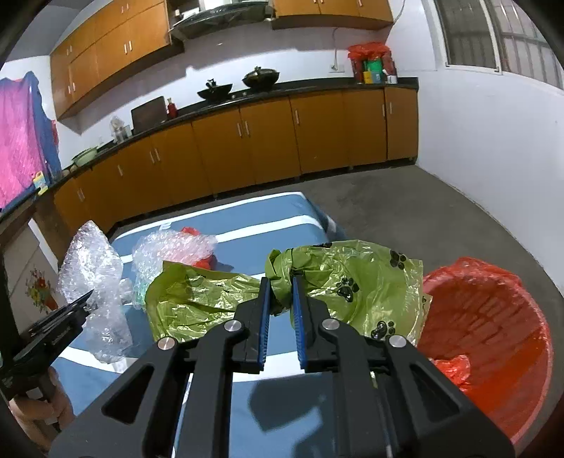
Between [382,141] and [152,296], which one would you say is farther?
[382,141]

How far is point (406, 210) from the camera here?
1201mm

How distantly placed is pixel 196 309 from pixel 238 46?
2.239 metres

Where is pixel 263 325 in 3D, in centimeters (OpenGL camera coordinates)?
(-0.7, -3.9, -8.3)

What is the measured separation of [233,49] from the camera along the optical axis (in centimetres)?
146.7

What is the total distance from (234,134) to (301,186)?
2.152ft

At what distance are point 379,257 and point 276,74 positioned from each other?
1805 mm

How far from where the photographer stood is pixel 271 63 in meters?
1.597

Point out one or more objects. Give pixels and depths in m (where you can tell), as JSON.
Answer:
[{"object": "table", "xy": [247, 226], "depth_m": 0.426}, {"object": "red bag", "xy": [494, 328]}]

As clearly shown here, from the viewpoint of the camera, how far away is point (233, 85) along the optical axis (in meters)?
1.676

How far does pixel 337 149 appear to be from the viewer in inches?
63.46

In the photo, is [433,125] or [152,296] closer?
[152,296]

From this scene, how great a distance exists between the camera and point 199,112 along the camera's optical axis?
4.394 feet

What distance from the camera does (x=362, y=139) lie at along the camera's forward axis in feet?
5.169

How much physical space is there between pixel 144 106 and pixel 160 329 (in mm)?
2356

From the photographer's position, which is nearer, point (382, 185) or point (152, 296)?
point (152, 296)

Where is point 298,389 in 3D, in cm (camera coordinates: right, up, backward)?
(1.5, -15.3, -16.7)

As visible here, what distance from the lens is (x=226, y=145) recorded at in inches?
59.24
